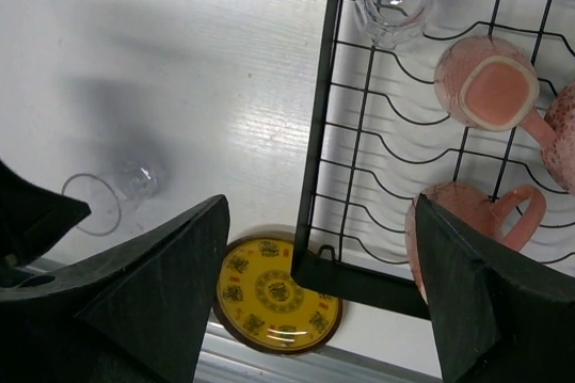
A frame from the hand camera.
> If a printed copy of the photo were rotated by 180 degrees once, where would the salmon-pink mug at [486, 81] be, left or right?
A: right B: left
B
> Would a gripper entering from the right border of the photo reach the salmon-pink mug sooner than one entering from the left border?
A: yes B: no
A
